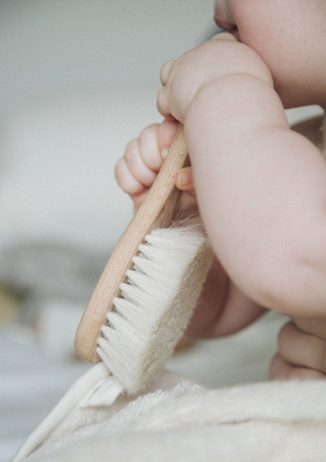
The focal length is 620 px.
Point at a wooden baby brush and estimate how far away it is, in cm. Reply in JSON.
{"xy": [147, 286], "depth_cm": 30.3}
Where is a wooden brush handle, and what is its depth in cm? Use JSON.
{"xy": [128, 247], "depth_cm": 30.7}
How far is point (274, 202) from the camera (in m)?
0.235
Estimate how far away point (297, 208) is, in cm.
23.3
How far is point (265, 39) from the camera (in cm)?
29.9
